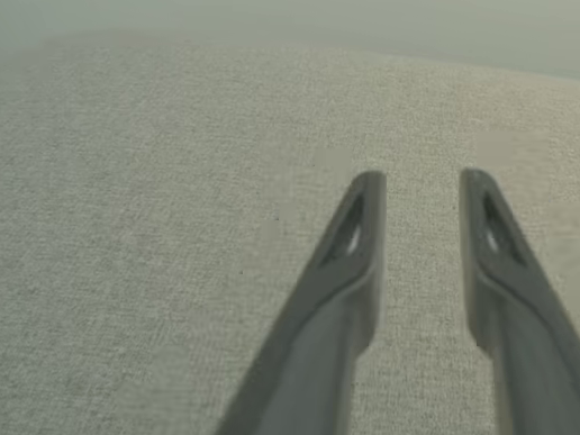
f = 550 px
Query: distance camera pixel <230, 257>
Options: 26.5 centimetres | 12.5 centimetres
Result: 26.5 centimetres
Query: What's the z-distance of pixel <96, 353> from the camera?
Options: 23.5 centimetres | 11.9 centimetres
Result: 23.5 centimetres
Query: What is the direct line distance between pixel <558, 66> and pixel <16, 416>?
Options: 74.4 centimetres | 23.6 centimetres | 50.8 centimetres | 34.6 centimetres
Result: 74.4 centimetres
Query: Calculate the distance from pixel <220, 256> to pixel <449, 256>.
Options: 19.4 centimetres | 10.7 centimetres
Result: 10.7 centimetres
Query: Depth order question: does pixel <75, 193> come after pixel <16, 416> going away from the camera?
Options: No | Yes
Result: Yes
